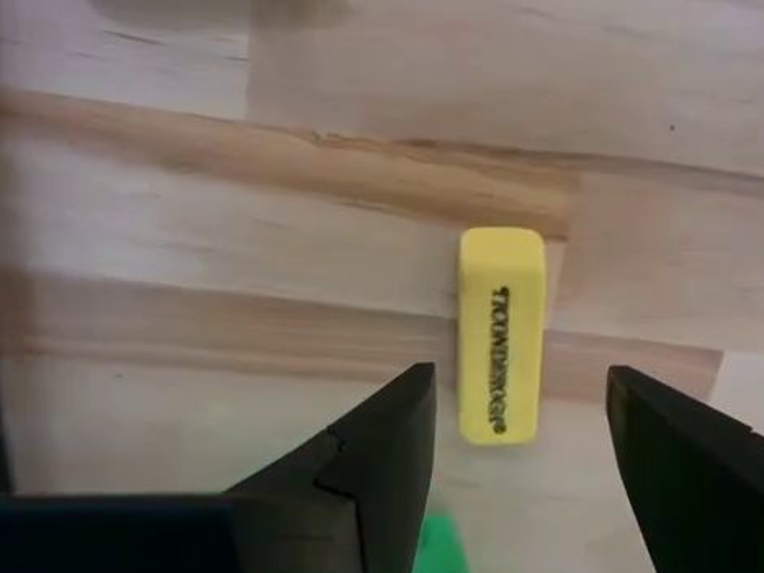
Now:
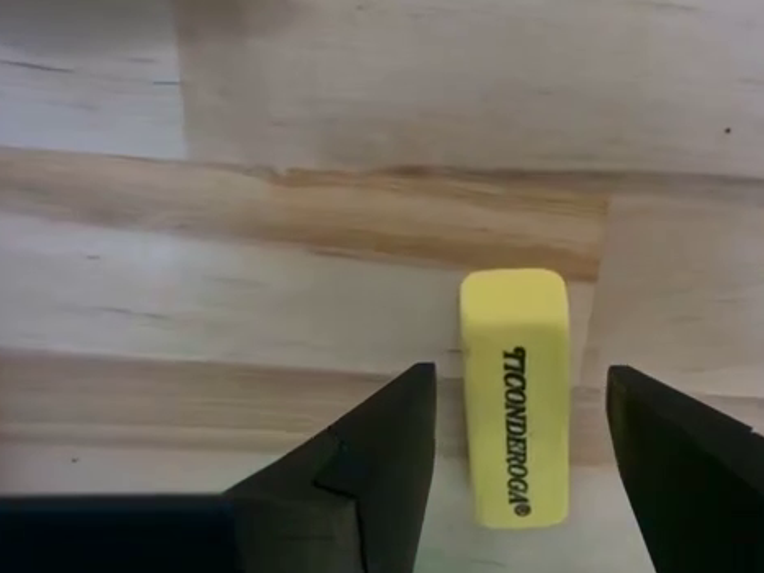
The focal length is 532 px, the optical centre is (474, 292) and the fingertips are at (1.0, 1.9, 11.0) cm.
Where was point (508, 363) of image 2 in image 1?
[495, 300]
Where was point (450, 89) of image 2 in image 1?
[463, 81]
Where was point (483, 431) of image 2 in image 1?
[472, 358]
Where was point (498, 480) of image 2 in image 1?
[481, 401]
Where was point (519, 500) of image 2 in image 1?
[497, 419]
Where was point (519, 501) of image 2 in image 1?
[497, 420]
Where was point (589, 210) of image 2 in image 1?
[565, 183]
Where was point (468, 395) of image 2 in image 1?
[461, 331]
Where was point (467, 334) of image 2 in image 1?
[462, 279]
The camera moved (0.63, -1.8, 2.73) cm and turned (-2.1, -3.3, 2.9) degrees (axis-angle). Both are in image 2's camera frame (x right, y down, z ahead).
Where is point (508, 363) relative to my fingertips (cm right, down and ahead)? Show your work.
In image 1: (495, 300)
Lens distortion: small
Corrected for the turn = (495, 300) rotated by (2.1, 3.3, -2.9) degrees = (526, 279)
Shift in y = 279 - 363 = -84 px
Pixels from centre = 279 - 292 = -13 px
Depth = (focal length * move down - pixels from centre * move ahead) / shift = (532 * (-1.8) - (-13) * 2.73) / (-84) = (-957.6 - (-35.49)) / (-84) = -922.11 / (-84) = 11.0 cm
Right of the camera = (x - centre x) * depth / focal length = (508 - 474) * 11.0 / 532 = 0.7 cm
Down from the camera = (y - centre y) * depth / focal length = (363 - 292) * 11.0 / 532 = 1.5 cm
From the fingertips = (right, down, depth) - fingertips = (0.7, 1.5, 11.0) - (1.0, 1.9, 11.0) = (-0.3, -0.4, 0.0) cm
Between the fingers? yes
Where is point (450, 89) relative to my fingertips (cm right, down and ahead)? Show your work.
In image 1: (463, 81)
Lens distortion: small
Corrected for the turn = (463, 81) rotated by (2.1, 3.3, -2.9) degrees = (482, 58)
Shift in x = 482 - 450 = 32 px
Pixels from centre = 482 - 474 = 8 px
Depth = (focal length * move right - pixels from centre * move ahead) / shift = (532 * 0.63 - 8 * 2.73) / 32 = (335.16 - 21.84) / 32 = 313.32 / 32 = 9.8 cm
Right of the camera = (x - centre x) * depth / focal length = (450 - 474) * 9.8 / 532 = -0.4 cm
Down from the camera = (y - centre y) * depth / focal length = (89 - 292) * 9.8 / 532 = -3.7 cm
From the fingertips = (right, down, depth) - fingertips = (-0.4, -3.7, 9.8) - (1.0, 1.9, 11.0) = (-1.4, -5.6, -1.2) cm
Between the fingers? no
